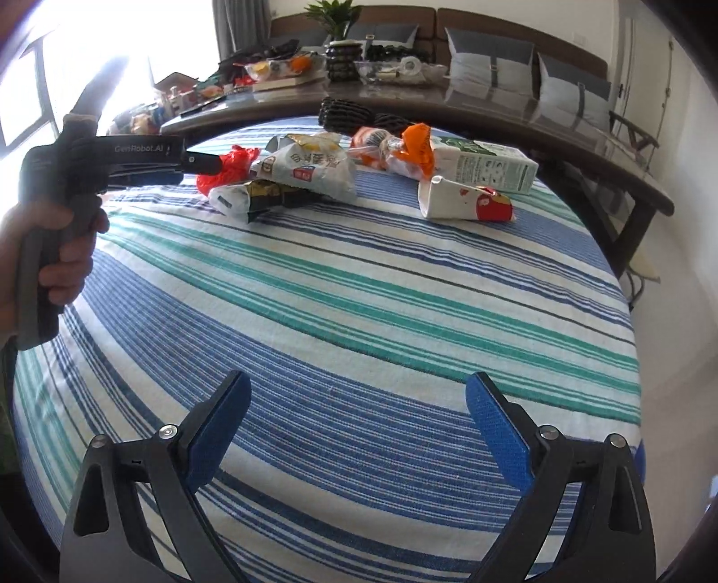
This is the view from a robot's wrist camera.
**Question:** Please tell me whether the spot at pixel (379, 97) or the spot at pixel (226, 269) is farther from the camera. Tell me briefly.
**Answer:** It would be the spot at pixel (379, 97).

**Question:** Please tell me whether the spot at pixel (266, 199) or the spot at pixel (234, 94) is farther from the camera. Tell me briefly.
**Answer:** It would be the spot at pixel (234, 94).

**Question:** Please tell me whether the spot at pixel (343, 276) or the spot at pixel (501, 484) is farther from the camera. Tell me briefly.
**Answer:** It would be the spot at pixel (343, 276).

**Question:** Please estimate how far the spot at pixel (501, 484) lies from the spot at pixel (234, 94). Tell me briefly.
**Answer:** About 1018 mm, straight-line.

**Question:** So how far away from us is the spot at pixel (150, 289) in this picture? Tell me briefly.
**Answer:** About 168 mm.

